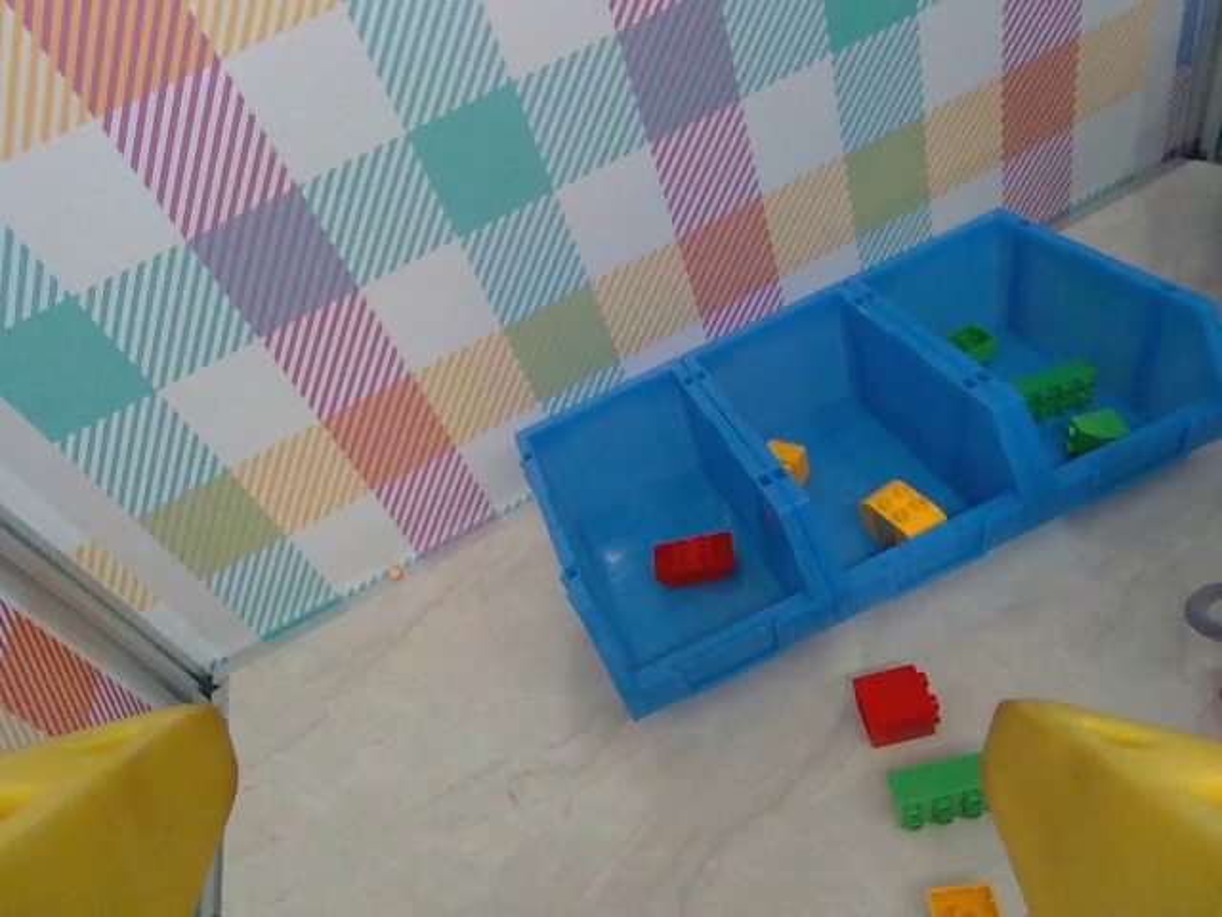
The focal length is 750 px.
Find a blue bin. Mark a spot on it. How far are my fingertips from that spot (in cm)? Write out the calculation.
Where the fingertips would meet: at (606, 745), depth ~ 9.3 cm
Blue bin: at (638, 469), depth ~ 66.5 cm
Forward = object depth - fingertip depth = 66.5 - 9.3 = 57.2 cm
Right of the fingertips ~ 3.3 cm
Down from the fingertips ~ -2.8 cm
Straight-line distance = sqrt(forward**2 + right**2 + down**2) = sqrt(57.2**2 + 3.3**2 + (-2.8)**2) = 57.4 cm
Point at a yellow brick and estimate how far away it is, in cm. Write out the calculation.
Location: (898, 514)
Opposite edges: (871, 532), (924, 497)
Size in the image = sqrt((924 - 871)**2 + (532 - 497)**2) = 64 px
Real size ~ 4.5 cm
Distance = focal length * real size / size in the image = 750 * 4.5 / 64 = 52.7 cm
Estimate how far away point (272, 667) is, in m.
0.685
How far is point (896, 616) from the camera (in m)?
0.520
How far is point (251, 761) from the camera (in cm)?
61.4
